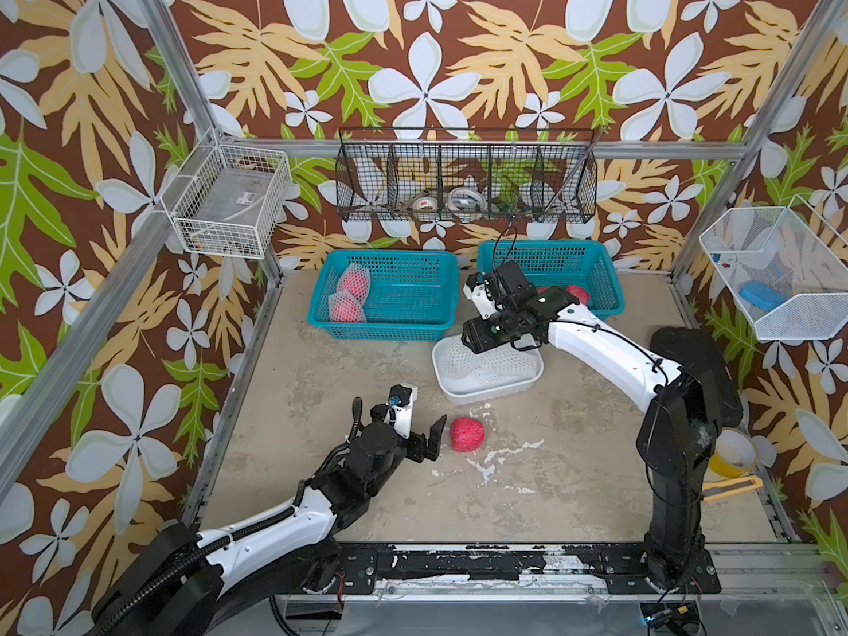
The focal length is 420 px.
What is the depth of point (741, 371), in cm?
99.4
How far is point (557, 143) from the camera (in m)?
0.951
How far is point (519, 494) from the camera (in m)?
0.847
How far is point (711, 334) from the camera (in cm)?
110.8
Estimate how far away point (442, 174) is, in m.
0.987
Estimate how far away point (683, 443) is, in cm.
50.5
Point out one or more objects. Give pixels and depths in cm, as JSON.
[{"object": "blue object in basket", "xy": [761, 295], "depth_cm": 80.2}, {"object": "tape roll in wire basket", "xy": [421, 204], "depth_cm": 97.9}, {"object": "silver object in wire basket", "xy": [467, 200], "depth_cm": 98.9}]
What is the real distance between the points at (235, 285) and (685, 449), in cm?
102.5
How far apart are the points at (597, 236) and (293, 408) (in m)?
0.910
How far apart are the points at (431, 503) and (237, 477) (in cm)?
40.5
